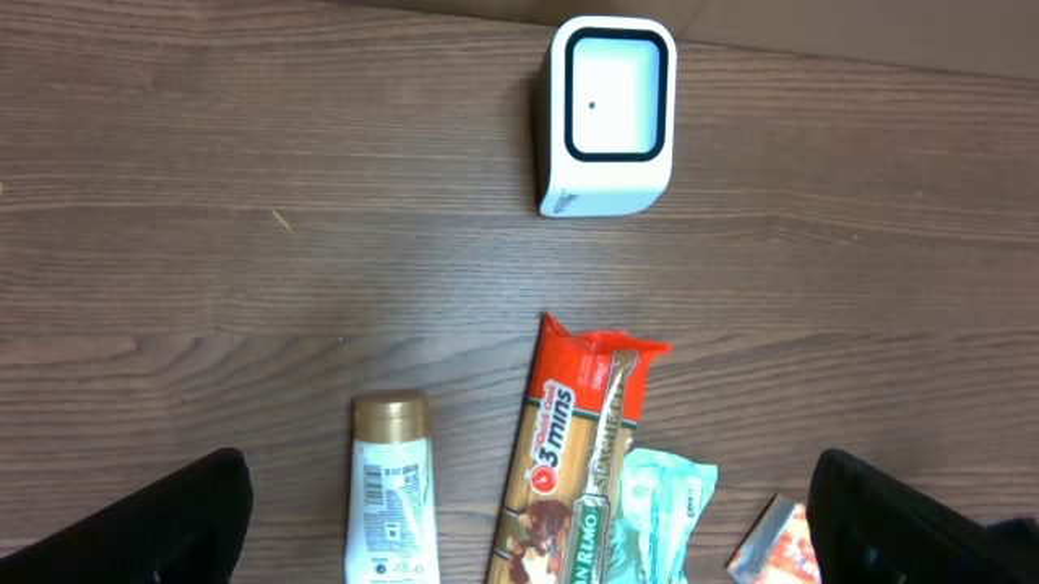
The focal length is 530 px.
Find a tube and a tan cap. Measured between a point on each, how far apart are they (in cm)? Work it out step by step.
Tube: at (392, 528), depth: about 33.1 cm
Tan cap: at (392, 412), depth: about 33.6 cm
Offset in the image plane: about 7.2 cm
Depth offset = 33.6 - 33.1 = 0.5 cm
Total distance = sqrt(offset in the image plane^2 + depth offset^2) = sqrt(7.2^2 + 0.5^2) = 7.2 cm
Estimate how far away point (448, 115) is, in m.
0.410
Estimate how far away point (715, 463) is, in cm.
41.7
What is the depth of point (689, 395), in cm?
42.0
